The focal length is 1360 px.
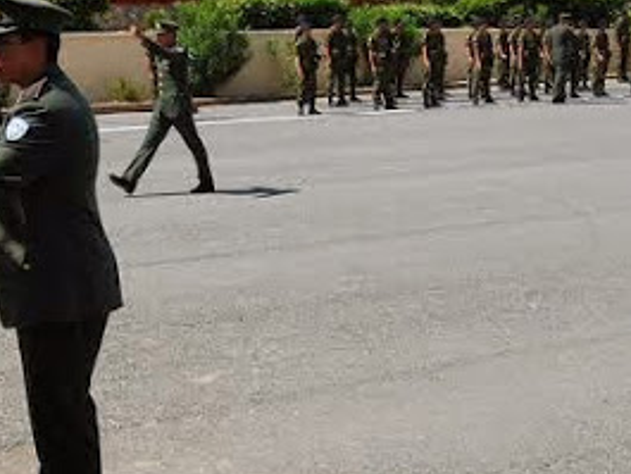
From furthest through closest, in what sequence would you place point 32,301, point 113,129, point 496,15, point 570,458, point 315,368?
point 496,15 → point 113,129 → point 315,368 → point 570,458 → point 32,301

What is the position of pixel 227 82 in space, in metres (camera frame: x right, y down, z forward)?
(-1.97, -3.47, 30.28)

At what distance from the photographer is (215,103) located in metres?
29.4

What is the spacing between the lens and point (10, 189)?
4.15 metres

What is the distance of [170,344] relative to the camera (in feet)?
24.3

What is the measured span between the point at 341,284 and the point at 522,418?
3155 millimetres

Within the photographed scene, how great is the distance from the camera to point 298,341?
7.52m

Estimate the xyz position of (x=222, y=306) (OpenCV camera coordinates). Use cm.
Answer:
(-58, 43, 842)

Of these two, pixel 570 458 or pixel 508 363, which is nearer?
pixel 570 458

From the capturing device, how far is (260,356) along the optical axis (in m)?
7.19

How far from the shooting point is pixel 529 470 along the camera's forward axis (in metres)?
5.40

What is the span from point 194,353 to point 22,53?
319cm

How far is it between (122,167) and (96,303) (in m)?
12.3

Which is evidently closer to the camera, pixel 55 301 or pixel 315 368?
pixel 55 301

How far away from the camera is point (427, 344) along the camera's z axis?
7.49 metres

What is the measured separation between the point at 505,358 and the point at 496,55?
29.1 metres

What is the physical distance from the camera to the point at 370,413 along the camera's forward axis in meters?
6.15

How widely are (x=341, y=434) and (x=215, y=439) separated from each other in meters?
0.54

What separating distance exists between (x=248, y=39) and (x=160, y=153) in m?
13.0

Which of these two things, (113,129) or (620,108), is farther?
(620,108)

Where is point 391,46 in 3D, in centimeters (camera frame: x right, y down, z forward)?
(154, -388, 2790)

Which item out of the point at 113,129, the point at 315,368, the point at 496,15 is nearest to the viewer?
the point at 315,368

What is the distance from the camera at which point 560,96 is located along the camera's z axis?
29634mm
